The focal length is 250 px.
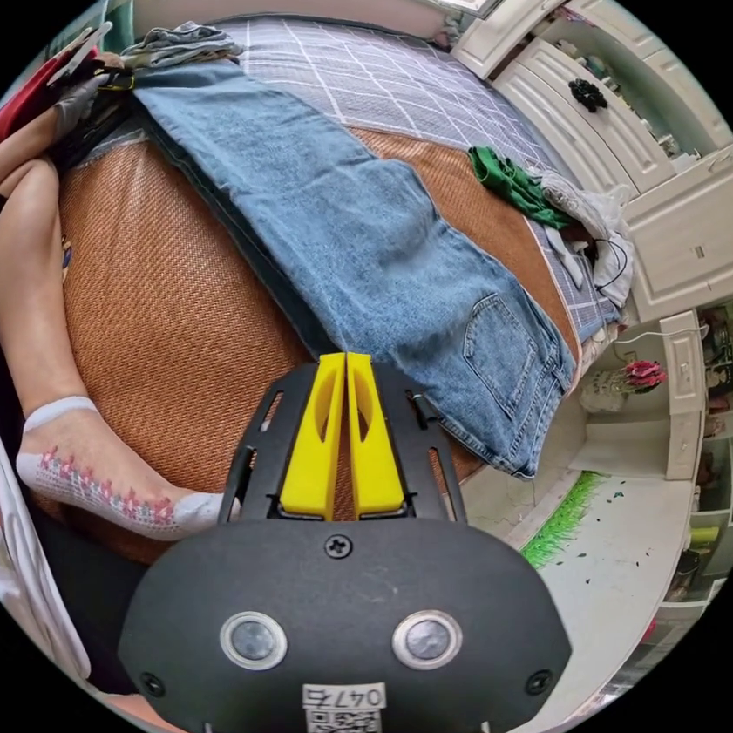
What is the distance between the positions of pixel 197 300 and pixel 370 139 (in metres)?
0.469

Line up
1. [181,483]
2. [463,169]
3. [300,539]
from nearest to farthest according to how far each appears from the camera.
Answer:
[300,539], [181,483], [463,169]

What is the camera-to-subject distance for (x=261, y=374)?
237mm

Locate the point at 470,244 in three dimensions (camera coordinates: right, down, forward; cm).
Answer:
(17.9, -20.7, 36.9)

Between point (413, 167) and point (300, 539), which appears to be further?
point (413, 167)

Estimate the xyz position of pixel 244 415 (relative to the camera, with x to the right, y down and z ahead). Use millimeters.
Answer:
(-122, 49, 225)

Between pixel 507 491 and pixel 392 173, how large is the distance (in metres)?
1.432

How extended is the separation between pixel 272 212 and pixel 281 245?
0.226 feet

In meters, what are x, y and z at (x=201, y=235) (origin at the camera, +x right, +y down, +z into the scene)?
(-0.198, -0.157, 0.230)

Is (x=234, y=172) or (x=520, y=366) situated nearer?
(x=234, y=172)

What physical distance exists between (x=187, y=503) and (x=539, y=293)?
0.710 m

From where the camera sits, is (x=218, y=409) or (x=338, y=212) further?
(x=338, y=212)

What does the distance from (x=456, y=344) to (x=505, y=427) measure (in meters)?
0.151

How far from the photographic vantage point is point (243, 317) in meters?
0.239

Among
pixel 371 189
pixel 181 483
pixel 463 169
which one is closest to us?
pixel 181 483

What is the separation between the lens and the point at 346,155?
0.330 meters

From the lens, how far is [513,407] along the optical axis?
1.132 feet

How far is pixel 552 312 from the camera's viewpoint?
1.617 ft

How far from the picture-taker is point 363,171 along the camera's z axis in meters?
0.335

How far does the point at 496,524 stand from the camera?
1.041 m

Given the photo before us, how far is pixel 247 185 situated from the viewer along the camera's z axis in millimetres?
244

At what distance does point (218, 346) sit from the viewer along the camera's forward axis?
8.81 inches

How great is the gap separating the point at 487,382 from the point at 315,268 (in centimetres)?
27.7
